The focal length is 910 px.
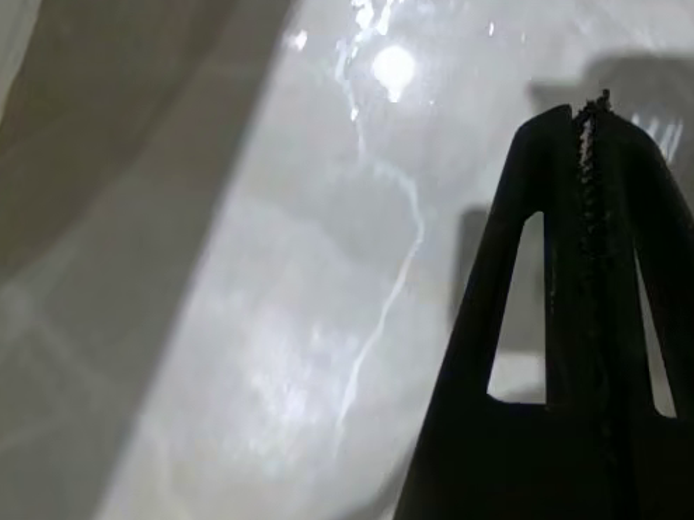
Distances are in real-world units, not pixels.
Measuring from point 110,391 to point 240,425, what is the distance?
0.159ft

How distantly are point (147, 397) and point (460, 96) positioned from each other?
157mm

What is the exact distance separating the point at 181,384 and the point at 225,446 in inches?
1.09

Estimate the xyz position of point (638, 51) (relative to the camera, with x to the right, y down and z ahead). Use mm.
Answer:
(101, -73, 297)

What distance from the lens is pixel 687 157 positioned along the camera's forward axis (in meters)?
0.302

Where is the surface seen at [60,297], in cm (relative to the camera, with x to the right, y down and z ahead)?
(-10.0, 1.2, 34.2)

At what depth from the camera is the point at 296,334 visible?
33.2 centimetres

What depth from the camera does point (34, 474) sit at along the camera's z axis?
35.5 cm

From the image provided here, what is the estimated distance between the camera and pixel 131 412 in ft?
1.136

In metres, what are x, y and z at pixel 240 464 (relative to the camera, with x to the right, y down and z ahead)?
(-0.037, 0.074, 0.345)

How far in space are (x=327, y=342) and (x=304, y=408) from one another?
1.02 inches

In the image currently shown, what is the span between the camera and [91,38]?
0.321 meters

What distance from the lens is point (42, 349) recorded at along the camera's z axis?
34.6 cm

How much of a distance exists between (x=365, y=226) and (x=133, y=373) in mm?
100

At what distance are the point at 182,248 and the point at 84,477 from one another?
93 millimetres

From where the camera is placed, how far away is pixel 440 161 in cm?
31.4

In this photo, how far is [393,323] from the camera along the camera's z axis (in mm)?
328

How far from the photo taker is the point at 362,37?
30.8cm
